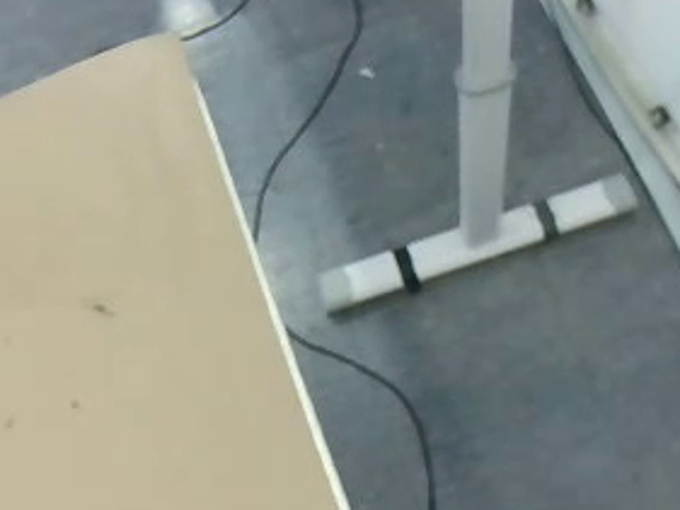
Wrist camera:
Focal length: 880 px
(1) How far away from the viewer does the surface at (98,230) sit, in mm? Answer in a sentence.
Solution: The surface at (98,230) is at a depth of 396 millimetres.
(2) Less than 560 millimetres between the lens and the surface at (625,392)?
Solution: no
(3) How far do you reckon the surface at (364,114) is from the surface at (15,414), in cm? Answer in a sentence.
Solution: The estimated distance from the surface at (15,414) to the surface at (364,114) is 116.0 centimetres.
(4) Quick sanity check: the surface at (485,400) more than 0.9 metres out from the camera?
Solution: yes
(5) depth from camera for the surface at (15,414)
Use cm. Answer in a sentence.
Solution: Looking through the camera, the surface at (15,414) is about 36.4 centimetres away.
